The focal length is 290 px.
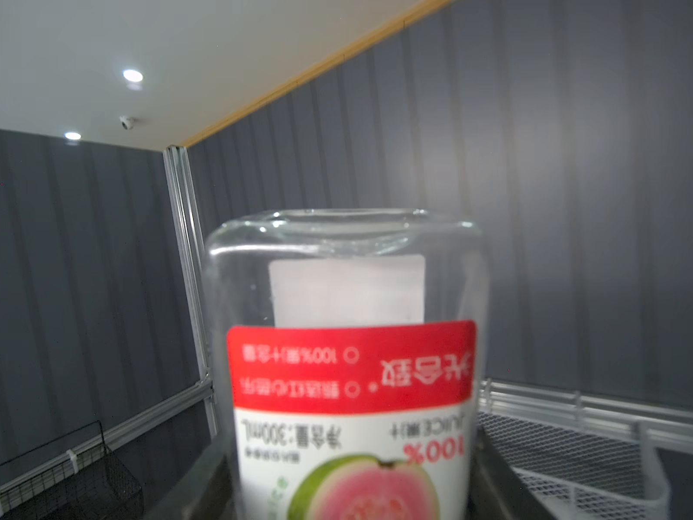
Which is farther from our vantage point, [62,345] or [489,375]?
[62,345]

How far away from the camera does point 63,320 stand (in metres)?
0.555

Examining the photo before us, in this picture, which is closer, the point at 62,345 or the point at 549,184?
the point at 549,184

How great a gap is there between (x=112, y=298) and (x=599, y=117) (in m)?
0.842

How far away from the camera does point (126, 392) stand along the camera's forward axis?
62.9 centimetres

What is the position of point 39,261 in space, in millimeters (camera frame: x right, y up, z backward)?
(-549, -2, -534)

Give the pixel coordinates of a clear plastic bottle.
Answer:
(348, 360)

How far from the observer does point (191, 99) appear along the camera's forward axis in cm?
51.1

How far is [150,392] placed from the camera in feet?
2.187

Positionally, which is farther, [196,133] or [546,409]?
[196,133]

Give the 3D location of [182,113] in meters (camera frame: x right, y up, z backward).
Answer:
(-0.307, 0.260, -0.551)

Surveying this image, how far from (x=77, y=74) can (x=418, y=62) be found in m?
0.466

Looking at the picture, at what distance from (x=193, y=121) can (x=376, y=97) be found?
395 millimetres

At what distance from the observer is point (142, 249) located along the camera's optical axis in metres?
0.667

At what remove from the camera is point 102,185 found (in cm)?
61.3

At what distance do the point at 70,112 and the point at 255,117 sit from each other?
0.962ft

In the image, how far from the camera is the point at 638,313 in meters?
0.299

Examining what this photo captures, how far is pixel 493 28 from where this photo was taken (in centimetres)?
33.0
